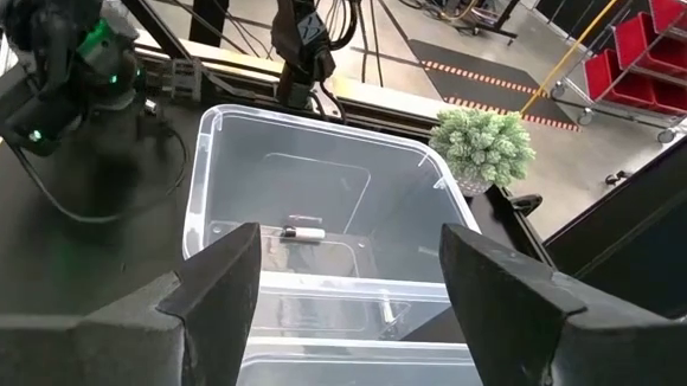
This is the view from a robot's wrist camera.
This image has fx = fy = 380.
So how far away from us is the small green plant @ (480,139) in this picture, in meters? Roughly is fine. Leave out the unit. 0.55
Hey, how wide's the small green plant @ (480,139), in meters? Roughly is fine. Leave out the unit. 0.10
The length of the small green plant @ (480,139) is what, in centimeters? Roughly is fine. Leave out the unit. 15
